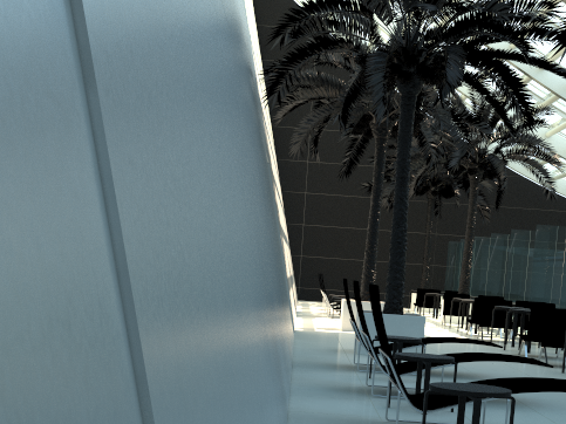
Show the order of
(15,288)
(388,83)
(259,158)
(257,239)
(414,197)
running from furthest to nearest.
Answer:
1. (414,197)
2. (388,83)
3. (259,158)
4. (257,239)
5. (15,288)

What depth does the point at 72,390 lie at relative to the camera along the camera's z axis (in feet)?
4.22

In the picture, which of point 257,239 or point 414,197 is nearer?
point 257,239

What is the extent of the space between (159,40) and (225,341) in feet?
3.44

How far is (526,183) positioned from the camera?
40.8 m

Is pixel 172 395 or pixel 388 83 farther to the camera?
pixel 388 83

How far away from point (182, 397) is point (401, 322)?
533 inches

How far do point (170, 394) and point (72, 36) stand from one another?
27.2 inches

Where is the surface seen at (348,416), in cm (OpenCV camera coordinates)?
(56, 175, 864)

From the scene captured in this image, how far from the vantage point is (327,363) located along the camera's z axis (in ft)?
44.5

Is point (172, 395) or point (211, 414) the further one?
point (211, 414)

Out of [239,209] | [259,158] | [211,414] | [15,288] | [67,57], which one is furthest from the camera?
[259,158]

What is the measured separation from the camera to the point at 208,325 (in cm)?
297

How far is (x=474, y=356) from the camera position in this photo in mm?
10561

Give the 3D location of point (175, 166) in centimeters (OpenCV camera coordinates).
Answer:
(-29, -12, 280)

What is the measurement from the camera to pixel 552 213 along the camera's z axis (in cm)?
4070

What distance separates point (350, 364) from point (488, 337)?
980cm

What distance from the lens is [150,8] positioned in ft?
9.37

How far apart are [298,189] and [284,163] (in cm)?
113

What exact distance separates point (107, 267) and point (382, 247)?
1547 inches

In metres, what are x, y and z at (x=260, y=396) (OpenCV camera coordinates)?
(-0.11, 0.91, 5.01)

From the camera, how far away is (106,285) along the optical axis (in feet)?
5.38

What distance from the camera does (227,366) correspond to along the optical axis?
341cm
